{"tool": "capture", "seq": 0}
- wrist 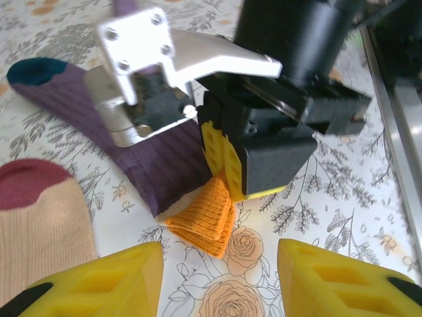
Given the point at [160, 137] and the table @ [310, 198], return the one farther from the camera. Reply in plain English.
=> The point at [160, 137] is the farther one.
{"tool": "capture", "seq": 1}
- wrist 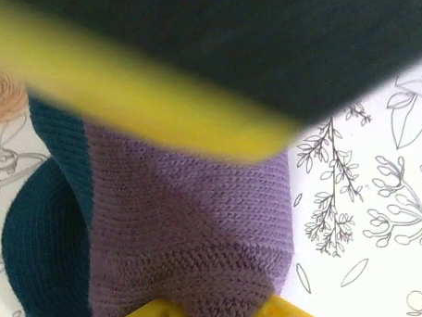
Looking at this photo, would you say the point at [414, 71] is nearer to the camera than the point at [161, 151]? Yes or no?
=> No
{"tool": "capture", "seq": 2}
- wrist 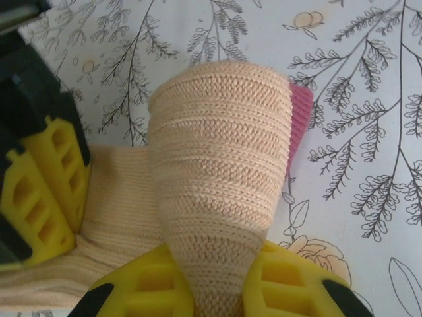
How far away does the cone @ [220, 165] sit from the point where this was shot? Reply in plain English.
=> The cone @ [220, 165] sits about 7.7 cm away.
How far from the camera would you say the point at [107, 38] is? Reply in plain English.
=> Roughly 16.9 cm from the viewpoint.
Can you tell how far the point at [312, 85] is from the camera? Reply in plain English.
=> Somewhere near 11.8 cm.
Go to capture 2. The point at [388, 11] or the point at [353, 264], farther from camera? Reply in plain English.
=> The point at [388, 11].
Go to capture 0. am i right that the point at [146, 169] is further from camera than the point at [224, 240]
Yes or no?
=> Yes
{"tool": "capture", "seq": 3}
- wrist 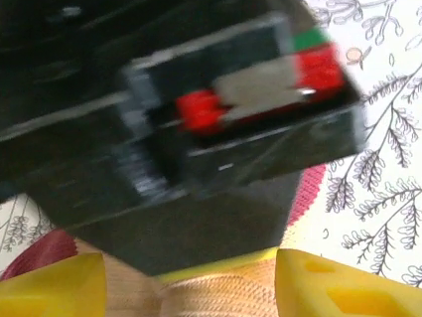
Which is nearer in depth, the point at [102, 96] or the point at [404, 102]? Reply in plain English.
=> The point at [102, 96], I think.
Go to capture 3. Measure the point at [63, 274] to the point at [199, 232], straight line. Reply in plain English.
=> That's roughly 3.1 cm.
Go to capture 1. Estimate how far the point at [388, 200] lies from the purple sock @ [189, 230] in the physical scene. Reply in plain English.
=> Somewhere around 9.1 cm.
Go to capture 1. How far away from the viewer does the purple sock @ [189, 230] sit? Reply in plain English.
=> Somewhere near 7.9 cm.
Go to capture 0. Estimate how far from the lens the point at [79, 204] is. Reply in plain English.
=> Maybe 19.5 cm.
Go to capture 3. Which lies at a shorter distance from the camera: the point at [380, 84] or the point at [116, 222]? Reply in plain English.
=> That would be the point at [116, 222].
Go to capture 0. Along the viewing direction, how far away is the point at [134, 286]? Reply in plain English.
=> It's 6.8 cm away.
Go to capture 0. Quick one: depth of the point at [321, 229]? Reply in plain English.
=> It's about 18.3 cm away.
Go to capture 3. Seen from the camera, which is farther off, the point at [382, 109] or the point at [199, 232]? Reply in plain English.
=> The more distant is the point at [382, 109].
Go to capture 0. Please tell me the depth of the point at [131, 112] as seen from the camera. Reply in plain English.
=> Its depth is about 9.5 cm.
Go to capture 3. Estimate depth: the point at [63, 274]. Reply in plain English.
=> 8.0 cm, roughly.
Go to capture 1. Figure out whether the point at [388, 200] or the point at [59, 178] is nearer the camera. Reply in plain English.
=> It's the point at [59, 178].
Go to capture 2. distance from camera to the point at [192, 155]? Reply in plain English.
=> About 7.9 cm.
